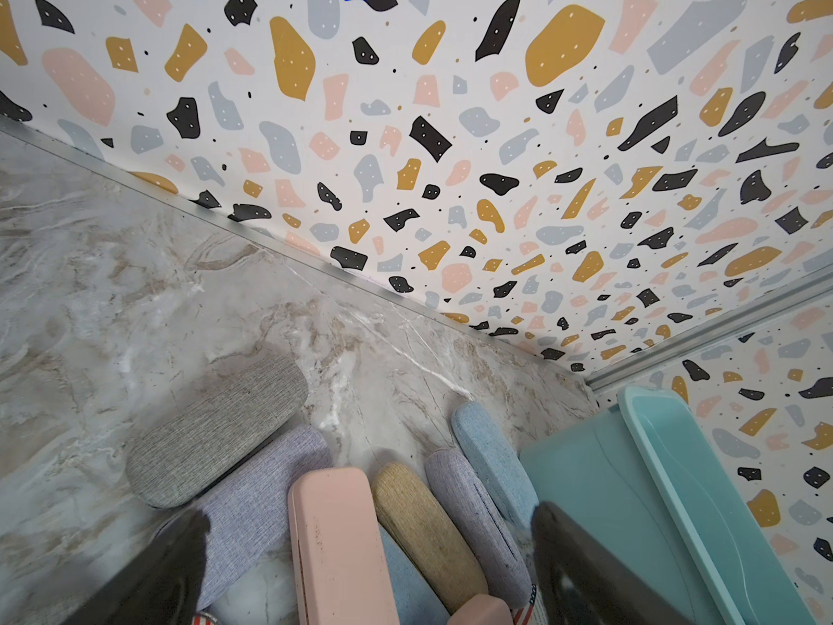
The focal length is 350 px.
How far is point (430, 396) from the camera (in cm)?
48.0
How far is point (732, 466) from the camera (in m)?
0.60
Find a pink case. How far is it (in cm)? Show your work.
Location: (340, 565)
Endpoints: (292, 554), (381, 544)
Size in the image = √((381 - 292)² + (554 - 544)²) = 90 px
True size ≈ 7.2 cm
Distance = focal length × true size / size in the image = 350 × 7.2 / 90 = 28.0 cm
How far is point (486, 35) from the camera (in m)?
0.31
